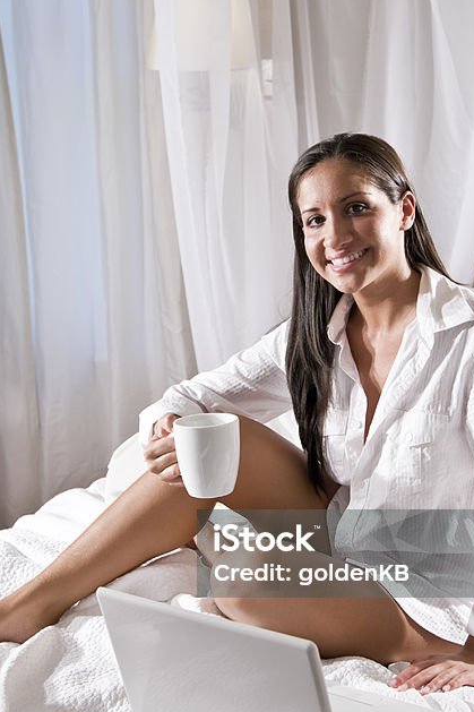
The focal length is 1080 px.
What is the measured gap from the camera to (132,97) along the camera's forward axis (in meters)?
2.96

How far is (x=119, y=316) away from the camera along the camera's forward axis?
3.00 metres

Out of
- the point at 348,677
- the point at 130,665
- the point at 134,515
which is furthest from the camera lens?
the point at 134,515

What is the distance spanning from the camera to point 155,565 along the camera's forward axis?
1.76 metres

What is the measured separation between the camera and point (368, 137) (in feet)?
5.49

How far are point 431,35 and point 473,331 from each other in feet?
4.34

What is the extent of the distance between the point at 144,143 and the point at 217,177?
0.34 meters

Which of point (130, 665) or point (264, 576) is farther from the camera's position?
point (264, 576)

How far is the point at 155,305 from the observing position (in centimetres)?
300

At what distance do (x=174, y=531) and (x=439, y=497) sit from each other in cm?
44

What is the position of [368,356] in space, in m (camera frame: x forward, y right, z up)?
(1.74, 0.21, 0.00)

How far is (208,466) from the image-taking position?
1.34 metres

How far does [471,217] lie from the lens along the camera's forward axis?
2601 mm

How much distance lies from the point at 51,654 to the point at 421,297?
756 mm

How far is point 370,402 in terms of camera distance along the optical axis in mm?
1716

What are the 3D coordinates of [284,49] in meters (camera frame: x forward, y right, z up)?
(2.74, 0.12, 0.78)

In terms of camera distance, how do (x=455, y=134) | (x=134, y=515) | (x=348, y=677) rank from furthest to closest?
(x=455, y=134) → (x=134, y=515) → (x=348, y=677)

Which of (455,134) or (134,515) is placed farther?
(455,134)

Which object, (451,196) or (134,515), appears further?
(451,196)

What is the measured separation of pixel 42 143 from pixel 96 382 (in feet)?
2.28

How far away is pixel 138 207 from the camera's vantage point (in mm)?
3010

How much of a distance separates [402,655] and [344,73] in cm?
171

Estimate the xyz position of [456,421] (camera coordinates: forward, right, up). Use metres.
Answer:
(1.56, 0.32, -0.10)
